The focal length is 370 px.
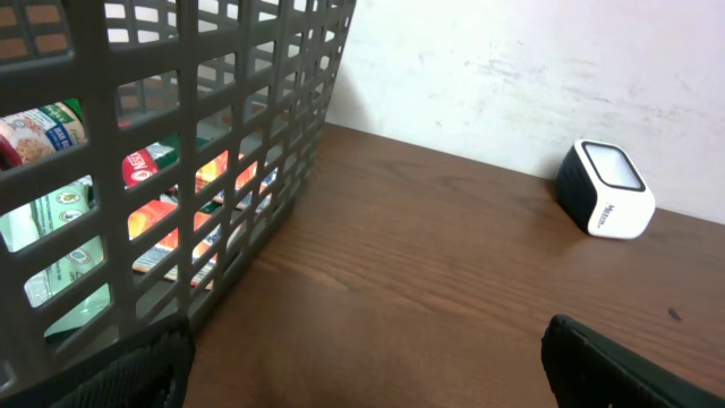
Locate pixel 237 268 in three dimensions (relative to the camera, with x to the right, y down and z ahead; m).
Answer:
(-0.101, 0.050, 0.290)

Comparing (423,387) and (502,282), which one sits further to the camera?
(502,282)

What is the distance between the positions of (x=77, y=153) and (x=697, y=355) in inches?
18.91

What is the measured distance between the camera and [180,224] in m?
0.16

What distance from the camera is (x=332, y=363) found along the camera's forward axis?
0.26 meters

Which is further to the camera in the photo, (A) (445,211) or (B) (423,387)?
(A) (445,211)

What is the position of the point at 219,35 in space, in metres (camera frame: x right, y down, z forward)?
(-0.055, -0.064, 0.139)

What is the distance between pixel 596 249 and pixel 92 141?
510 mm

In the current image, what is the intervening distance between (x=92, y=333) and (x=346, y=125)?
50.2 centimetres

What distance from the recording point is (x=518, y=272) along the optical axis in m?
0.38

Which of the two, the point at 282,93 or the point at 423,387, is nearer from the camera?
the point at 282,93

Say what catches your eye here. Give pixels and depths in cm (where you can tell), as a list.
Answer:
- orange packet (145, 219)
- scanner (605, 189): 44.5 cm

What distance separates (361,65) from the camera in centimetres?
54.1

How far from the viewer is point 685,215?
594 millimetres

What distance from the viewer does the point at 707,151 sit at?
540 millimetres

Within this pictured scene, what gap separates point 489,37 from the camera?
0.50 m

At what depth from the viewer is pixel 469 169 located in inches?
22.29

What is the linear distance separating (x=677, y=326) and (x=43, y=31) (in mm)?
649
